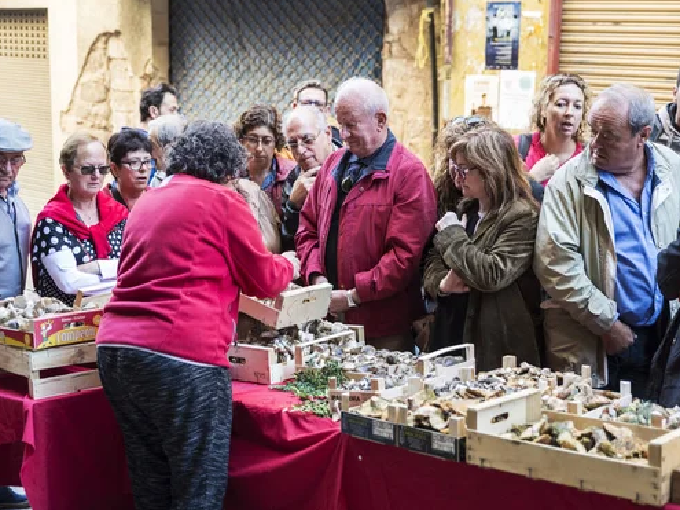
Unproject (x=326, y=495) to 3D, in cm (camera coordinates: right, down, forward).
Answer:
(-5, 89, 379)

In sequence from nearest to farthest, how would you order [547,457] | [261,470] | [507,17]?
[547,457], [261,470], [507,17]

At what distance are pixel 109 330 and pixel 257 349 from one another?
2.27 feet

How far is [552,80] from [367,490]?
8.31 feet

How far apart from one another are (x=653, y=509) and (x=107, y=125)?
27.4ft

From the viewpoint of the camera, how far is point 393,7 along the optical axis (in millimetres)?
8110

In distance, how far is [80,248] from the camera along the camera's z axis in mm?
5000

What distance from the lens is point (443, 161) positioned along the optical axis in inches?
198

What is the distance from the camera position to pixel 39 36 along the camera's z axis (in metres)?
11.2

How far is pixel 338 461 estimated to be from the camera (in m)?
3.72

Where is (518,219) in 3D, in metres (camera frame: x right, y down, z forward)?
(0.78, -0.16, 4.50)

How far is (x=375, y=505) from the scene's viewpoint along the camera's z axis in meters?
3.65

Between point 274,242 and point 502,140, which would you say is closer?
point 502,140

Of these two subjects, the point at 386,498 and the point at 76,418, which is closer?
the point at 386,498

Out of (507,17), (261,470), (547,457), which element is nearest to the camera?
(547,457)

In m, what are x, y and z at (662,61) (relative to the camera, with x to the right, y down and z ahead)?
(2.15, -1.29, 6.90)

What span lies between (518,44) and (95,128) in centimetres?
487

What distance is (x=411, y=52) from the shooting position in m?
8.06

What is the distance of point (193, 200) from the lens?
148 inches

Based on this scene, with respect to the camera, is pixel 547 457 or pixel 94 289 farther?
pixel 94 289

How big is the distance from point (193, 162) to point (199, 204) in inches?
7.4

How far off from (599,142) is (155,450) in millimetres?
2240

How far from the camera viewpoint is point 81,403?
4317 millimetres
